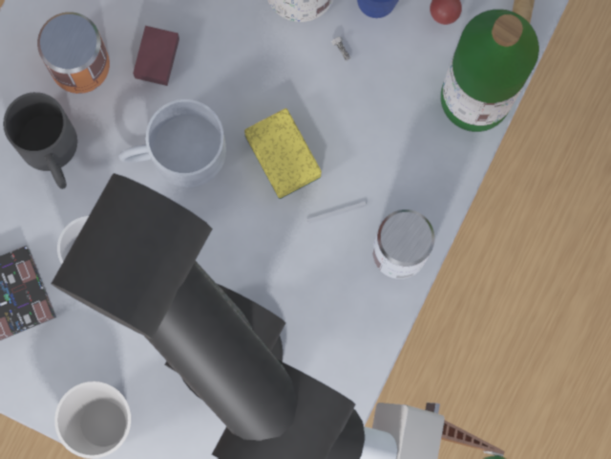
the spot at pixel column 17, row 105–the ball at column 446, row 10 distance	0.53 m.
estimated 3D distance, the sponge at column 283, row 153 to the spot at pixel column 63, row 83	0.28 m.
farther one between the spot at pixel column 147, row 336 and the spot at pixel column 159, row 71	The spot at pixel column 159, row 71.
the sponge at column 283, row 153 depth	2.03 m.
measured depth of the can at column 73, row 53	1.97 m.
